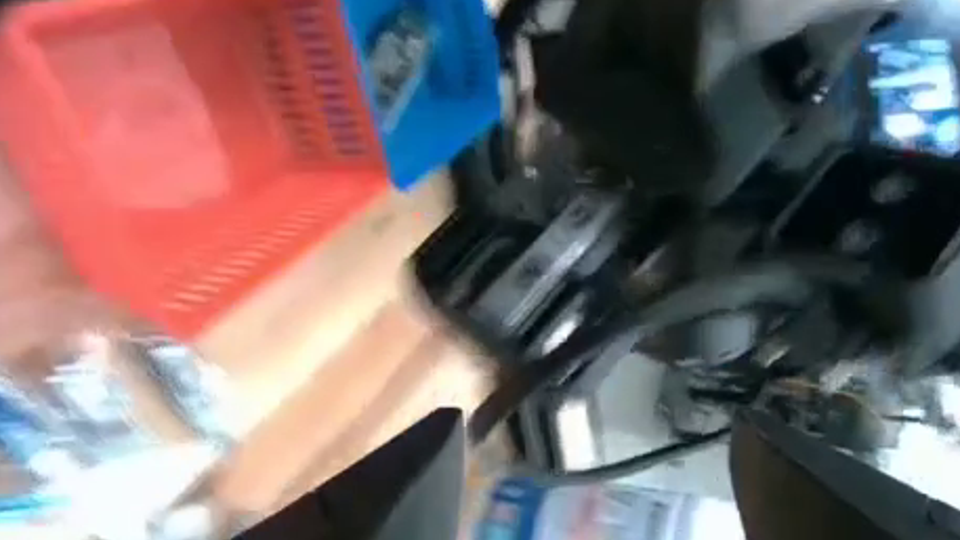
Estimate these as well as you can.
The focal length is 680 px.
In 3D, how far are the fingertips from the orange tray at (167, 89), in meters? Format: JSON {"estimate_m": 0.267}
